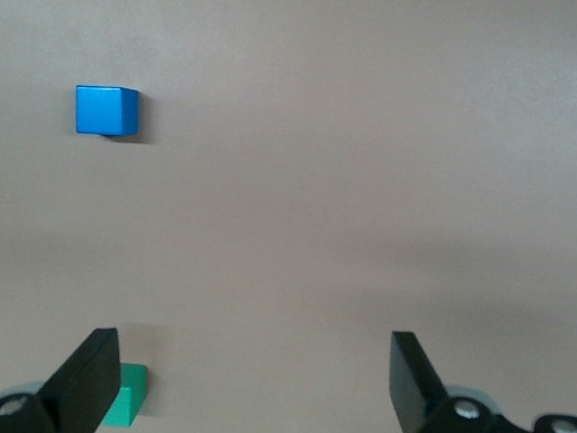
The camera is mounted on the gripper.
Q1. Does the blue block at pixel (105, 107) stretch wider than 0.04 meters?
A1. yes

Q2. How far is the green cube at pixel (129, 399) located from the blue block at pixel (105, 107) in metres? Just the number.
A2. 0.32

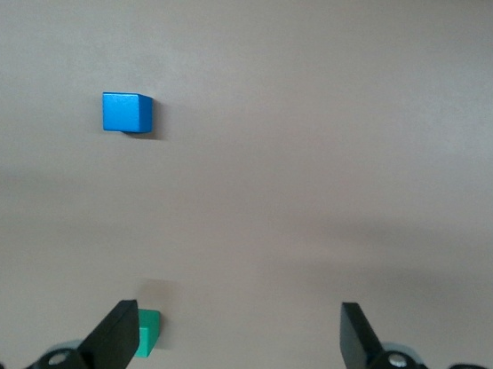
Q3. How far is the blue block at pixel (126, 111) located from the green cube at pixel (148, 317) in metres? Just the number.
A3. 0.31

